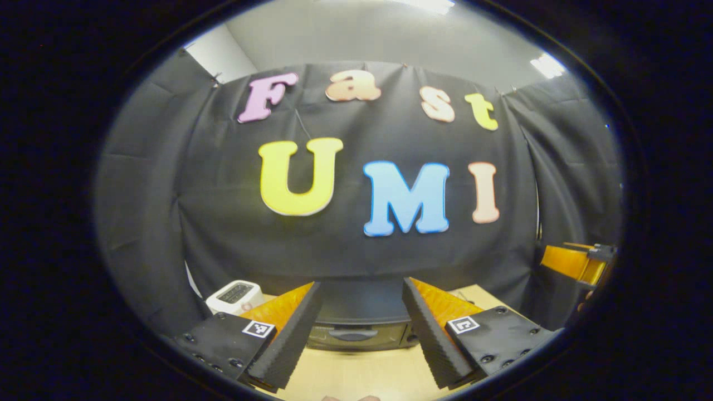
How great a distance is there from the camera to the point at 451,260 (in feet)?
2.439

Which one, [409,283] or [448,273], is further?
[448,273]

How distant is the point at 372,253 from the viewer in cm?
73.6

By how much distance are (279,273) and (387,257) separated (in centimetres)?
50.6

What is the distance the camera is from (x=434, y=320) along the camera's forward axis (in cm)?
7.4

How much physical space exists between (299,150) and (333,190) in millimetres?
262

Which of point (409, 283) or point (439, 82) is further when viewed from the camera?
point (439, 82)

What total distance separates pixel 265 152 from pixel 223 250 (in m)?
0.586

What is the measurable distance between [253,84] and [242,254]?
1.099 m

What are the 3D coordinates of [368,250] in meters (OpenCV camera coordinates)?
(0.050, 0.226, 0.734)

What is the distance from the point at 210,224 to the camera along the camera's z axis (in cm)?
65.7

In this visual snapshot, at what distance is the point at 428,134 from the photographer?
765 millimetres

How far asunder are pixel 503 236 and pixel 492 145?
61.1 centimetres

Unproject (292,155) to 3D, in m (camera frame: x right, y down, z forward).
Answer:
(-0.284, -0.244, 0.727)

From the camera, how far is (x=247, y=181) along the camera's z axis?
2.279 ft

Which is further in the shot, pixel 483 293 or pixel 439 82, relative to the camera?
pixel 439 82

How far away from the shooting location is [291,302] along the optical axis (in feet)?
0.349

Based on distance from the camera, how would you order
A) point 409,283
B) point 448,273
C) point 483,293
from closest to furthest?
point 409,283
point 483,293
point 448,273

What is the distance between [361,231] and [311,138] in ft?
1.695

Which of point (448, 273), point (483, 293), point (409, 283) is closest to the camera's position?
point (409, 283)

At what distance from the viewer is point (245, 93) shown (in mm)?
703

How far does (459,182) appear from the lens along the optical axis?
2.484 feet

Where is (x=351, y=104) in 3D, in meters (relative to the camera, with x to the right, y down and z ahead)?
(-0.027, -0.544, 0.744)
